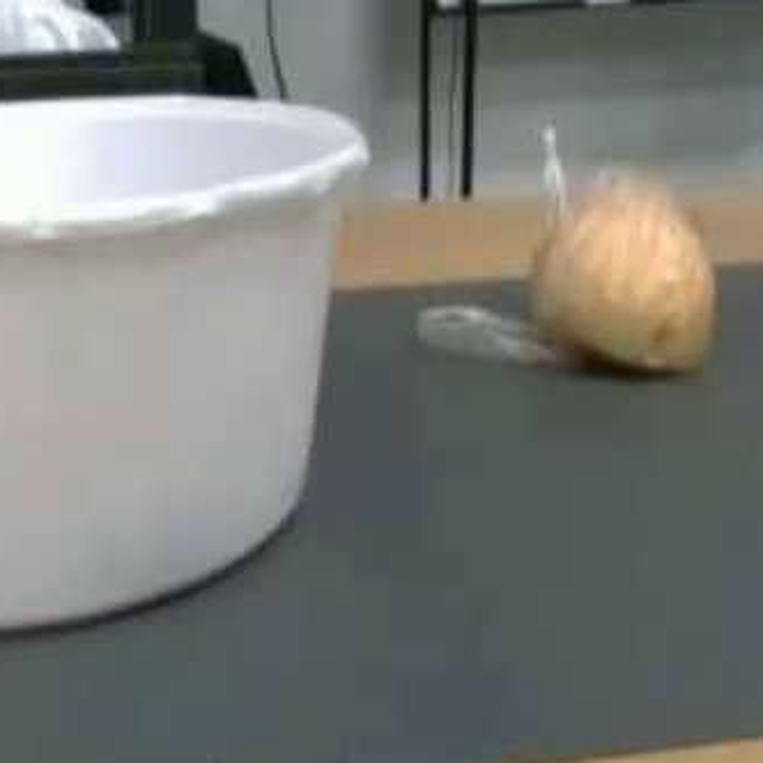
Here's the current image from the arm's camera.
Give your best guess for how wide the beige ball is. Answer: I'd estimate 3.0 in.
